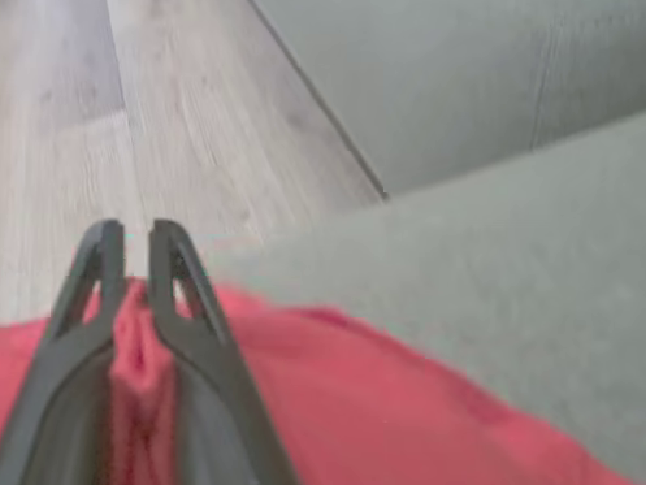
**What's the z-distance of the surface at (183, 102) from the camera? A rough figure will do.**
1009 millimeters

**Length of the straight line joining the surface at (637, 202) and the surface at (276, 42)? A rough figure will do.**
908 millimeters

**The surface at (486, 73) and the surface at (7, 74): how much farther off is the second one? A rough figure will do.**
724 millimeters

